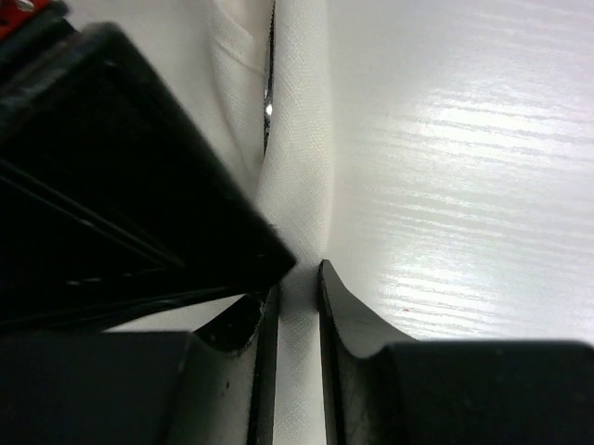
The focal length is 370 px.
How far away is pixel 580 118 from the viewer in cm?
13.7

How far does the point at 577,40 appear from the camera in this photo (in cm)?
13.3

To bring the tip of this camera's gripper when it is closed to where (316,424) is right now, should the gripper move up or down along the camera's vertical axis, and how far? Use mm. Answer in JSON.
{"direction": "down", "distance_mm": 72}

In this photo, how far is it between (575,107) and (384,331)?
12.2 cm

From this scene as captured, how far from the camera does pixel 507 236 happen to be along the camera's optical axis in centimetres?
14.6

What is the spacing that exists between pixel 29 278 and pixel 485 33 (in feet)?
0.529

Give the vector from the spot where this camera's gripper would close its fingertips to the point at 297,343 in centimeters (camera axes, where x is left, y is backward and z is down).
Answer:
(0.0, -0.6, 3.2)

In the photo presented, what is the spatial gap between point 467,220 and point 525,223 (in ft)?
0.075

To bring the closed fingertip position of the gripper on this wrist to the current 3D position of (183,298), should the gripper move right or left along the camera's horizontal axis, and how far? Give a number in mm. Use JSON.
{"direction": "left", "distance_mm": 28}

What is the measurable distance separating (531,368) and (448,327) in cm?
13.2

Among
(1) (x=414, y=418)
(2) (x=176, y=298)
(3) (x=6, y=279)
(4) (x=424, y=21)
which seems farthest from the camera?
(4) (x=424, y=21)

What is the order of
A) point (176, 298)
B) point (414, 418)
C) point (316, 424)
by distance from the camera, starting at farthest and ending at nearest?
point (316, 424), point (176, 298), point (414, 418)

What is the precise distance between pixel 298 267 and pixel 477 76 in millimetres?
101

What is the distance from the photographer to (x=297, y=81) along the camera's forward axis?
0.137 meters

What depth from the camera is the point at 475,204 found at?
0.475ft

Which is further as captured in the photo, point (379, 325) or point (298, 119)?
point (298, 119)

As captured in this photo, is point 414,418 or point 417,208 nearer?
point 414,418

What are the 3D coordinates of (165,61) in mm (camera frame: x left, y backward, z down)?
(56, -147, -66)

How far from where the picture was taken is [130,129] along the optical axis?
6.6 centimetres

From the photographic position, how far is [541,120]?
13.8 cm

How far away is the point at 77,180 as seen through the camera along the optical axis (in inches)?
2.57

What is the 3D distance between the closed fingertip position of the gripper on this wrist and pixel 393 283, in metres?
0.041

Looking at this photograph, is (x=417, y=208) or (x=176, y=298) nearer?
(x=176, y=298)

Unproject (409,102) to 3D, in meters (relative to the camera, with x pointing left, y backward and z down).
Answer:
(-0.042, -0.141, -0.047)

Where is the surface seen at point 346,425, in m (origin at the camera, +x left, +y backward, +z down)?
(-0.008, -0.064, 0.036)

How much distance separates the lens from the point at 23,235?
6.5cm

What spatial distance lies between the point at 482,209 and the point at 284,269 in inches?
3.44
